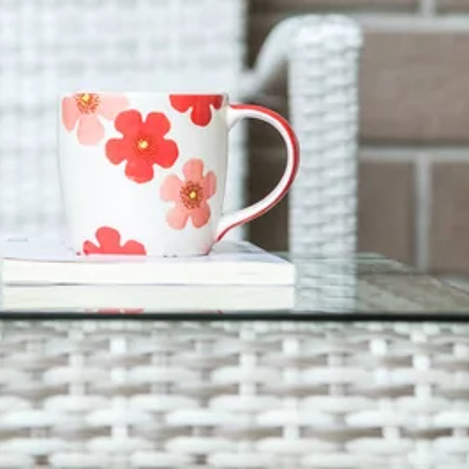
Between the mug handle at pixel <286, 173> and pixel <461, 6>, the distance is 505 mm.
From where the picture was taken, the mug handle is about 1044 mm away.
The difference in camera distance, pixel <30, 23> minus pixel <134, 117>, is 451 mm.
From where the picture was taken, the white mug is about 980 mm away.
The distance from the camera to the white book at pixel <145, 267> is 922 mm.
Between the white mug at pixel <154, 171> and the white book at pixel <145, 267>, the distance is 74 mm.
